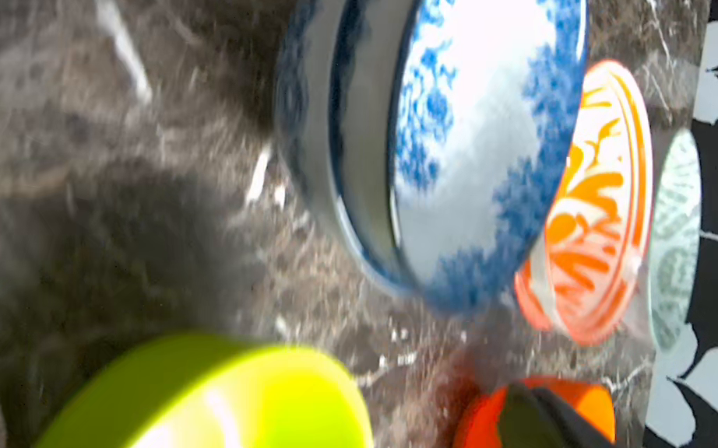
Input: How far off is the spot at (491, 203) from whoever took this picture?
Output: The spot at (491, 203) sits about 20.8 centimetres away.
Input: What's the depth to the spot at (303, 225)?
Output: Its depth is about 21.4 centimetres.
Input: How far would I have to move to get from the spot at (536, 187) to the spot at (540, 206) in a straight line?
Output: Looks like 0.6 centimetres.
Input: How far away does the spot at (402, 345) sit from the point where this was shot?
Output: The depth is 29.1 centimetres.
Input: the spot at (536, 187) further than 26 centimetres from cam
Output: No.
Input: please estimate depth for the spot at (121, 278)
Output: The spot at (121, 278) sits about 15.4 centimetres away.
